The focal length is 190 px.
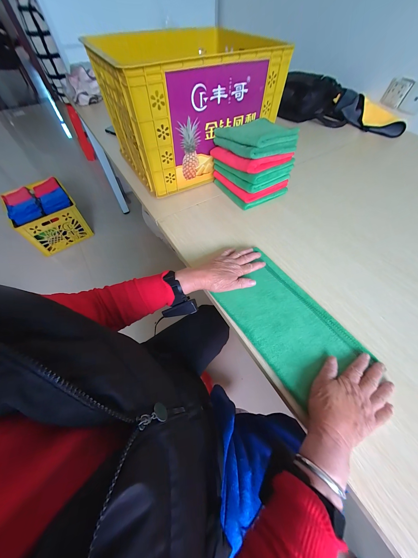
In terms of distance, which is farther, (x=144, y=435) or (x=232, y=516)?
(x=232, y=516)

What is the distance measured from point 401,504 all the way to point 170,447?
333mm

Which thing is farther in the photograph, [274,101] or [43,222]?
[43,222]

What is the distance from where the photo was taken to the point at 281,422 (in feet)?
1.52

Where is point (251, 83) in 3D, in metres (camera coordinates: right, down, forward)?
(0.117, -0.533, 0.525)

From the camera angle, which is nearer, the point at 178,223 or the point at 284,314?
the point at 284,314

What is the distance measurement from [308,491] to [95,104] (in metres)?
1.84

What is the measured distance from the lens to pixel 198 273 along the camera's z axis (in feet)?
1.24

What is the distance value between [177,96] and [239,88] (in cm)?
16.8

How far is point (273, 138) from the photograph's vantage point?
0.48 meters

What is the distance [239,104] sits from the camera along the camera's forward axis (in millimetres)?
542

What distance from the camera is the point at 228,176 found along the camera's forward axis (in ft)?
1.91

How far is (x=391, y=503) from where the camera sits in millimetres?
251

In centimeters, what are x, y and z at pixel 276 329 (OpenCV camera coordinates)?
(12.8, 9.5, 36.3)

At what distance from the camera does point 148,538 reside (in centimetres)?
11.3

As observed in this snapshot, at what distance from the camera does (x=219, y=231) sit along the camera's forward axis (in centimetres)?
53.6

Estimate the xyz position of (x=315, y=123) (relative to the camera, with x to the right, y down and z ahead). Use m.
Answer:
(0.558, -0.813, 1.006)

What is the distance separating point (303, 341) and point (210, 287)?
0.655 ft

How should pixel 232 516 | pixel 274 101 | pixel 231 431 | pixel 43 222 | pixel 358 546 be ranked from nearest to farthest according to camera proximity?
pixel 232 516 → pixel 231 431 → pixel 274 101 → pixel 358 546 → pixel 43 222

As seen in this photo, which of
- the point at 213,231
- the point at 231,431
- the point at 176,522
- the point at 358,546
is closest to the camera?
the point at 176,522

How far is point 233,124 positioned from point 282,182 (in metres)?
0.22

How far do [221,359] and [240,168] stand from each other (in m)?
0.89

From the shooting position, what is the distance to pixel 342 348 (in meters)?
0.35
